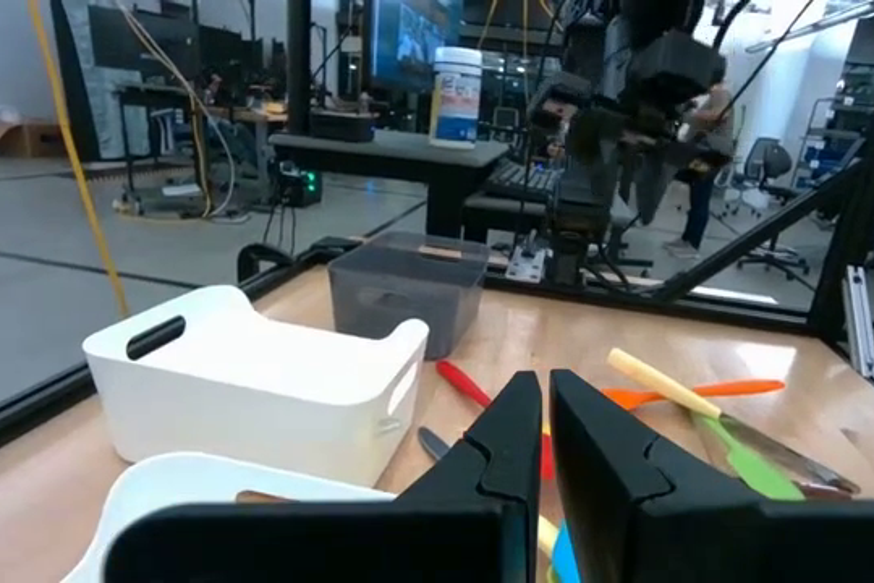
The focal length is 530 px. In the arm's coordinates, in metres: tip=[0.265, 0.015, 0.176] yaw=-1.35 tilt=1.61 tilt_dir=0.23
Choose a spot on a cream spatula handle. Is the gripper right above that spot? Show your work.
Cream spatula handle: pixel (622, 361)
Going straight down, the gripper lands: below the picture
Error right in the picture ≈ 0.126 m
Error up in the picture ≈ 0.349 m
Picture right, in the arm's axes = (cos(yaw), sin(yaw)) = (cos(-1.35), sin(-1.35)) = (0.219, -0.976)
Picture up, in the arm's axes = (-sin(yaw), cos(yaw)) = (0.976, 0.219)
Move = error right × picture right + error up × picture up = 0.126 × (0.219, -0.976) + 0.349 × (0.976, 0.219) = (0.368, -0.047) m
Target = tip + move = (0.265, 0.015) + (0.368, -0.047) = (0.633, -0.032) m
Distance to move = √(0.368² + (-0.047)²) = 0.371 m
Lined up (within 0.02 m)? 0.371 ≥ 0.02, so no
